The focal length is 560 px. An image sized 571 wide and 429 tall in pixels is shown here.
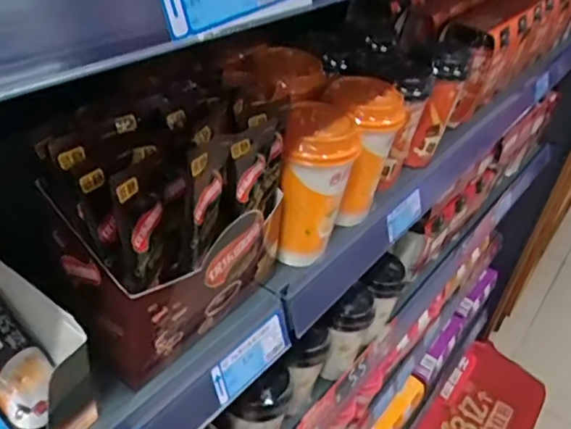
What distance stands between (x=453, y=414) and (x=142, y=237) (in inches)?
62.79

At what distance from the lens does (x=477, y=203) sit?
3.431 ft

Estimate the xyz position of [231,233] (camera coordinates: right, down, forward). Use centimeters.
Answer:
(-3.8, 1.3, 39.3)

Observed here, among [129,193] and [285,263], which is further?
[285,263]

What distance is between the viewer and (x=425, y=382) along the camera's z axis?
4.566 ft

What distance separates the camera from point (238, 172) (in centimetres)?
38.2

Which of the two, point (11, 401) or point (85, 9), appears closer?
point (85, 9)

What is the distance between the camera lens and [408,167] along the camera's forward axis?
0.708 metres

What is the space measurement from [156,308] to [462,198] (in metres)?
0.745

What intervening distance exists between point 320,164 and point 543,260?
2144mm

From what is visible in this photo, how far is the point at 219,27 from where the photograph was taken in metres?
0.250

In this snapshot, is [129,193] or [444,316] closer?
[129,193]

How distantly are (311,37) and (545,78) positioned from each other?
709mm

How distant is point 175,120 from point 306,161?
0.115 m

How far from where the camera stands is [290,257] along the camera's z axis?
527 millimetres

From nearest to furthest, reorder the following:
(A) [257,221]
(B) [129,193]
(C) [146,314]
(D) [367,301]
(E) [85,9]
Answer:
(E) [85,9], (B) [129,193], (C) [146,314], (A) [257,221], (D) [367,301]

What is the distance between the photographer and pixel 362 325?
72.4cm

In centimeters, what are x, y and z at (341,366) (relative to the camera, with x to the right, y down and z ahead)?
(7.8, 21.1, 77.7)

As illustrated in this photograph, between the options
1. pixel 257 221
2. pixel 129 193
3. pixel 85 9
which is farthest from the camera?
pixel 257 221

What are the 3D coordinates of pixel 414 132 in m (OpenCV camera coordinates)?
(0.150, -0.095, 0.650)

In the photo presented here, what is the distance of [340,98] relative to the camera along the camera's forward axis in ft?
1.743

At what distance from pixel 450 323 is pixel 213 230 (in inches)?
51.57

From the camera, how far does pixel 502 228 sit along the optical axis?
168.2 centimetres
